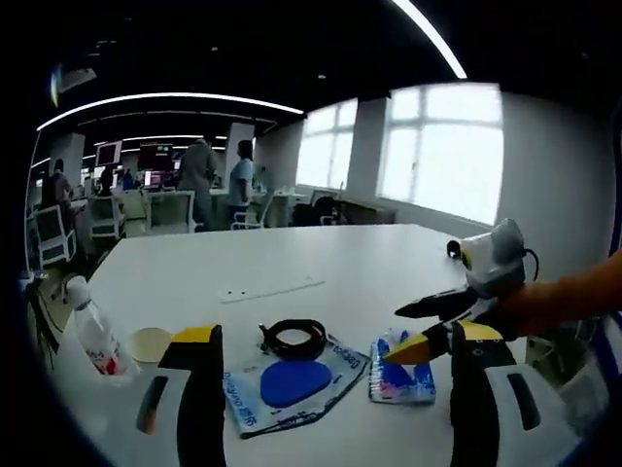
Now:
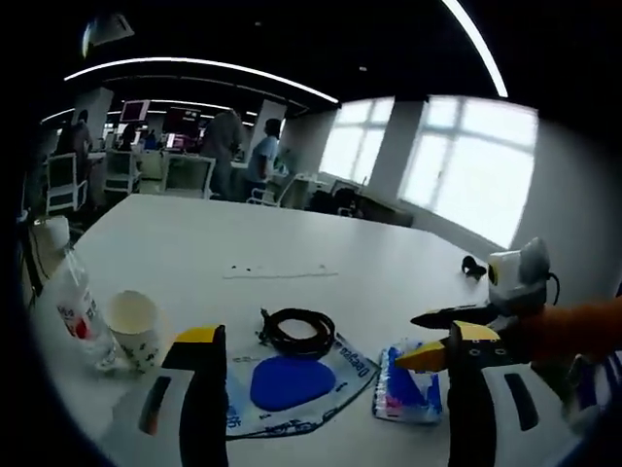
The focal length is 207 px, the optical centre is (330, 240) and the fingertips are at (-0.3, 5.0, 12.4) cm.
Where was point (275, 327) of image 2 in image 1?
[274, 338]
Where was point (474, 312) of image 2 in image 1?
[454, 298]
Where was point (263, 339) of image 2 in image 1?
[265, 349]
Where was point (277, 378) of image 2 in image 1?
[281, 380]
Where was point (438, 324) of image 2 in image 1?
[420, 313]
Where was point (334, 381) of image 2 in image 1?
[331, 375]
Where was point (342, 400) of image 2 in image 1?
[340, 390]
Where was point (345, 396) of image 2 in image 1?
[342, 386]
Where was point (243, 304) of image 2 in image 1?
[242, 322]
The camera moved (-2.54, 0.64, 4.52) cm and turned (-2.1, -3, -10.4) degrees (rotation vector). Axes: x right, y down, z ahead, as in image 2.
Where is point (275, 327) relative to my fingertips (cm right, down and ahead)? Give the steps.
Same point in image 1: (274, 338)
Lens distortion: too large to triangulate
Estimated depth ≈ 27.1 cm
Right of the camera ≈ -7.9 cm
Down from the camera ≈ 12.5 cm
From the fingertips = (right, down, depth) - fingertips = (-7.9, 12.5, 27.1) - (-0.3, 5.0, 12.4) = (-7.6, 7.5, 14.7) cm
Between the fingers? no
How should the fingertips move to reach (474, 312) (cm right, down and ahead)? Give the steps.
Same point in image 1: (454, 298)
Lens distortion: too large to triangulate
Estimated depth ≈ 21.1 cm
Right of the camera ≈ 18.9 cm
Down from the camera ≈ 9.5 cm
From the fingertips = (right, down, depth) - fingertips = (18.9, 9.5, 21.1) - (-0.3, 5.0, 12.4) = (19.2, 4.5, 8.7) cm
Between the fingers? no
